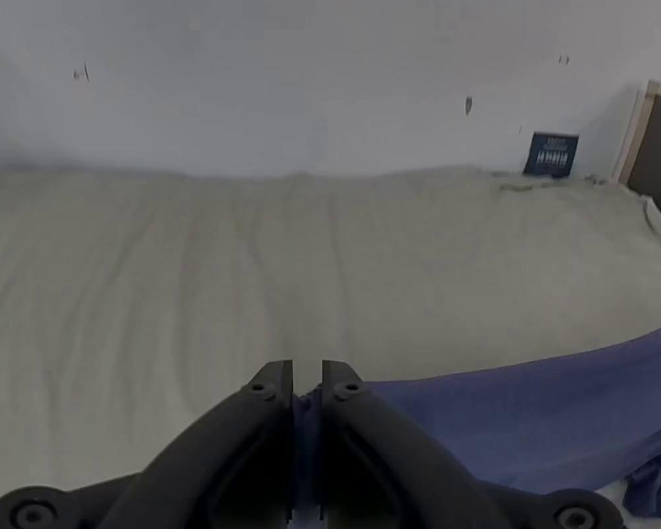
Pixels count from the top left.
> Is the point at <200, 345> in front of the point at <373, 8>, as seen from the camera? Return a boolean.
True
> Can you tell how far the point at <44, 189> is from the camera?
75.3 centimetres
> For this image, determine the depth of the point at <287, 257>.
63.9 centimetres
